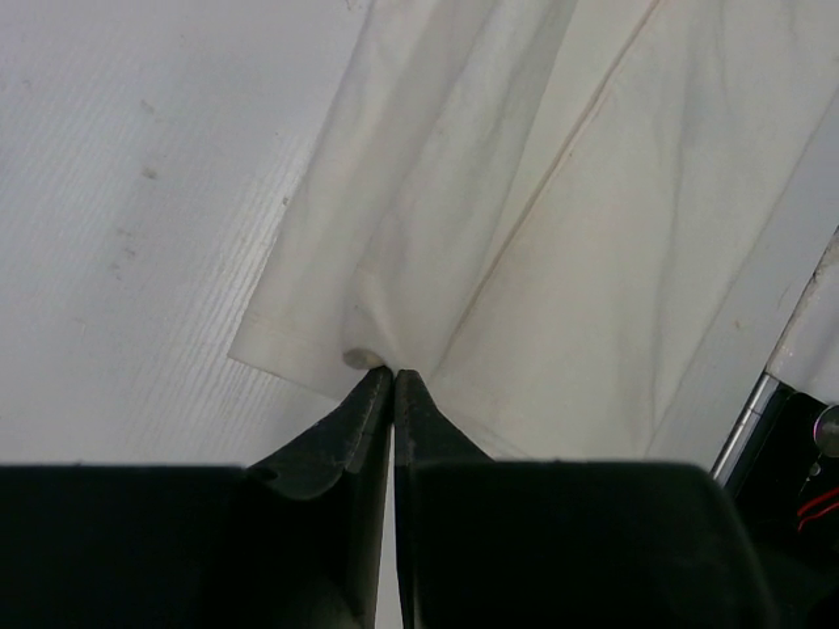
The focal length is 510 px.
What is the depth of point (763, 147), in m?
0.27
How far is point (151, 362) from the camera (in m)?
0.24
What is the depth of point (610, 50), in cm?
25.4
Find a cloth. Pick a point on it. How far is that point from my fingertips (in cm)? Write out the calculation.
Where the fingertips would meet: pixel (394, 381), depth ~ 14.9 cm
Cloth: pixel (452, 176), depth ~ 19.5 cm
Forward = object depth - fingertip depth = 19.5 - 14.9 = 4.6 cm
Right of the fingertips ~ 2.0 cm
Down from the fingertips ~ -7.3 cm
Straight-line distance = sqrt(forward**2 + right**2 + down**2) = sqrt(4.6**2 + 2.0**2 + (-7.3)**2) = 8.9 cm
